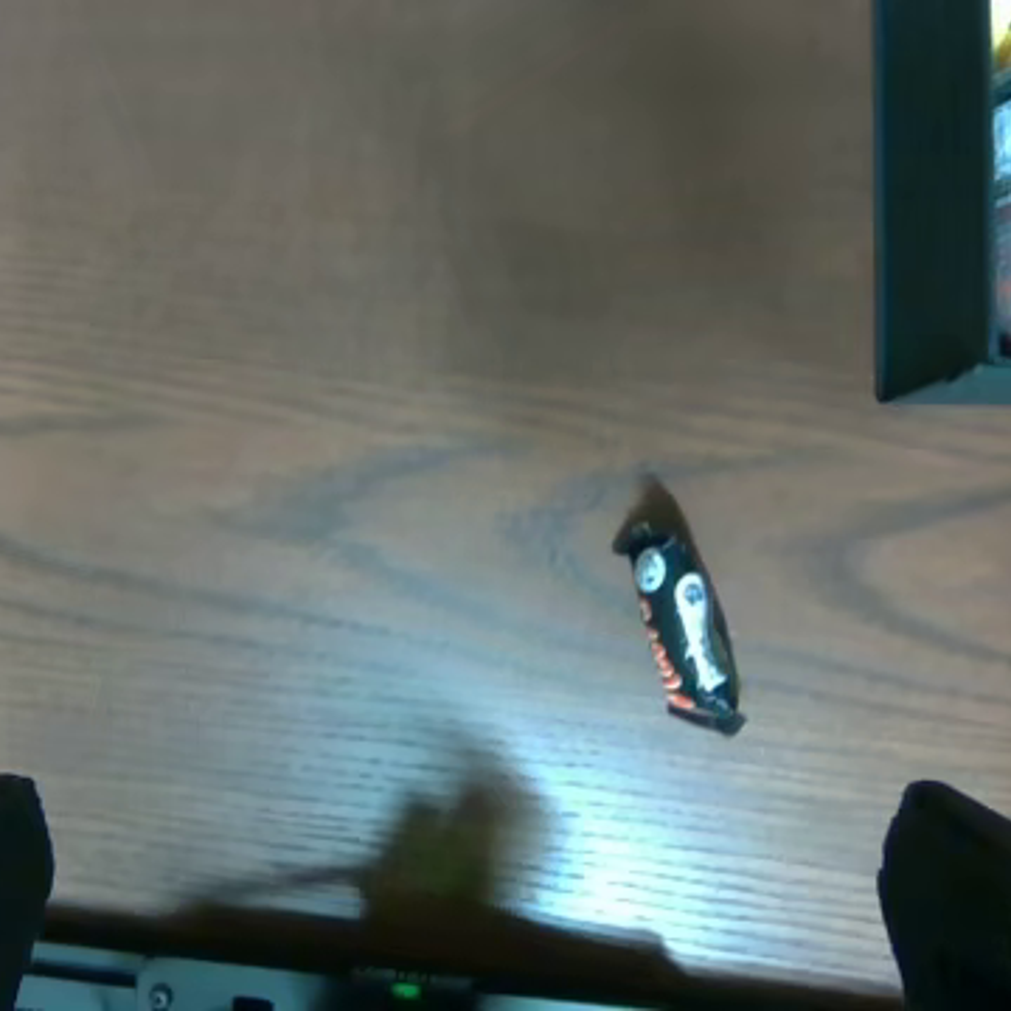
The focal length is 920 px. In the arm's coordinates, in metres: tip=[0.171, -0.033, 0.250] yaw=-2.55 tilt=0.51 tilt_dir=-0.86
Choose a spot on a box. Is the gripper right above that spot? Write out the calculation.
Box: pixel (939, 366)
Where the gripper would land: (494, 625)
Error right in the picture ~ 0.142 m
Error up in the picture ~ 0.090 m
Picture right, in the arm's axes = (cos(yaw), sin(yaw)) = (cos(-2.55), sin(-2.55)) = (-0.830, -0.558)
Picture up, in the arm's axes = (-sin(yaw), cos(yaw)) = (0.558, -0.830)
Move = error right * picture right + error up * picture up = 0.142 * (-0.830, -0.558) + 0.090 * (0.558, -0.830) = (-0.068, -0.154) m
Goal = tip + move = (0.171, -0.033) + (-0.068, -0.154) = (0.103, -0.187) m
Length of the move = sqrt((-0.068)**2 + (-0.154)**2) = 0.168 m
Lined up (within 0.02 m)? 0.168 >= 0.02, so no
